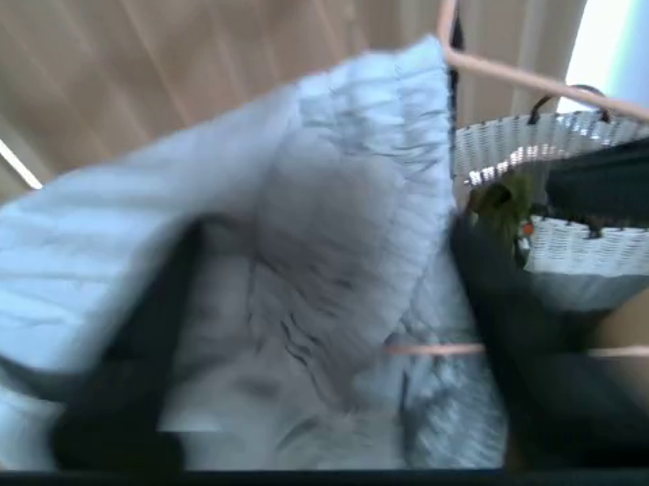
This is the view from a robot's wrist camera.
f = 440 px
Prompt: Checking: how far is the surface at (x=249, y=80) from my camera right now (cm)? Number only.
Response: 80.6

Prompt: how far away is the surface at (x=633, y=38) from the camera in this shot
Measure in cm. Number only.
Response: 119.7

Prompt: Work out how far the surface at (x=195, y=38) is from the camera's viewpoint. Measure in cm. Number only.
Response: 71.8

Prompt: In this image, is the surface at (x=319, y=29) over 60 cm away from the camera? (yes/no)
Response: Yes.

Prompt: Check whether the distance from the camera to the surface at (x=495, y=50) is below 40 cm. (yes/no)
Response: No.

